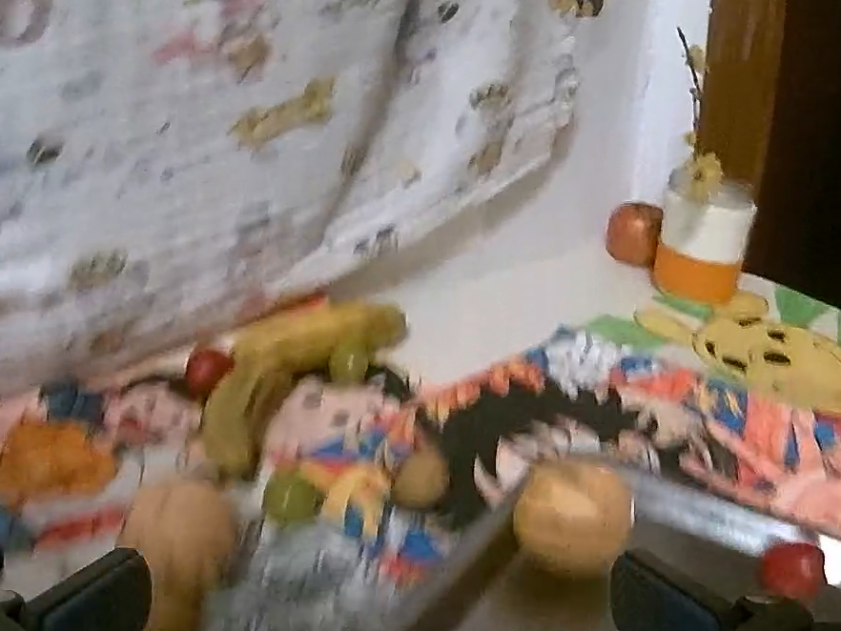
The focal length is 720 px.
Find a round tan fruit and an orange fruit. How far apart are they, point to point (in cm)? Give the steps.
Round tan fruit: at (571, 518), depth: about 28.6 cm
Orange fruit: at (634, 232), depth: about 63.3 cm
Offset in the image plane: about 25.5 cm
Depth offset = 63.3 - 28.6 = 34.7 cm
Distance = sqrt(offset in the image plane^2 + depth offset^2) = sqrt(25.5^2 + 34.7^2) = 43.1 cm
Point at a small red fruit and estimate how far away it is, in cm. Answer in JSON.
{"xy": [791, 567], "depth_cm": 27.7}
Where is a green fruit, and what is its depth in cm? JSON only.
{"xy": [295, 494], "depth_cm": 33.3}
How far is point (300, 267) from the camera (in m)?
0.475
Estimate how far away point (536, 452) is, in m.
0.393
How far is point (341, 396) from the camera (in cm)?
44.0
